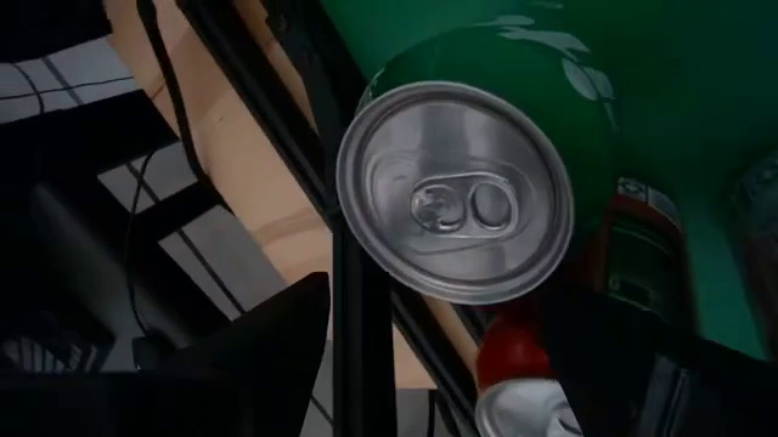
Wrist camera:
I'd like to know the width of the can near (455, 192).
A: 32mm
B: 89mm
C: 53mm
C
